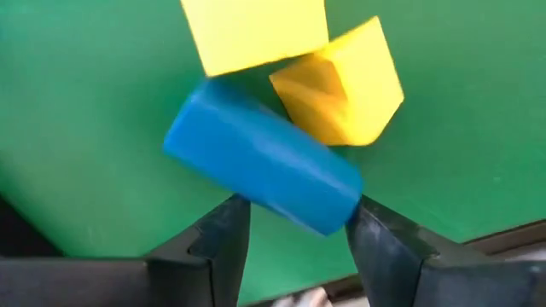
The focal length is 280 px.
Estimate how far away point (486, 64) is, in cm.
9.8
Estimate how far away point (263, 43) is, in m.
0.064
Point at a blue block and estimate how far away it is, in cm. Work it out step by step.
Location: (264, 168)
Opposite edges: (181, 107), (355, 207)
Span in pixels = sqrt((355 - 181)**2 + (207 - 107)**2) = 201 px
Actual span ~ 6.0 cm
Depth = focal length * actual span / span in pixels = 280 * 6.0 / 201 = 8.4 cm
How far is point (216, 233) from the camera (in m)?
0.069
